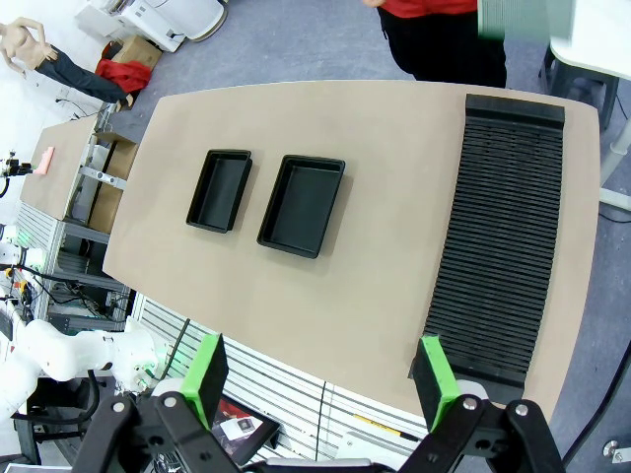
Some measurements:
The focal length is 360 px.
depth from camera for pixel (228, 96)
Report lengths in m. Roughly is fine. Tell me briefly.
The camera is separated from pixel (228, 96) by 0.87 metres.

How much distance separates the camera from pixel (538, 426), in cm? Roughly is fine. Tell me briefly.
The depth of pixel (538, 426) is 8 centimetres.

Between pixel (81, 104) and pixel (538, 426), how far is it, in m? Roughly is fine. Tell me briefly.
Straight-line distance, pixel (538, 426) to pixel (81, 104): 3.90 metres.

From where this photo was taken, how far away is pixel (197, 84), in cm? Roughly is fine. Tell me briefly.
Pixel (197, 84) lies at roughly 235 centimetres from the camera.

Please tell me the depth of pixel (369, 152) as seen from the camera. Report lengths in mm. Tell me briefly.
From where the picture was taken, pixel (369, 152) is about 652 millimetres away.

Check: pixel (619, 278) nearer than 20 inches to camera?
No

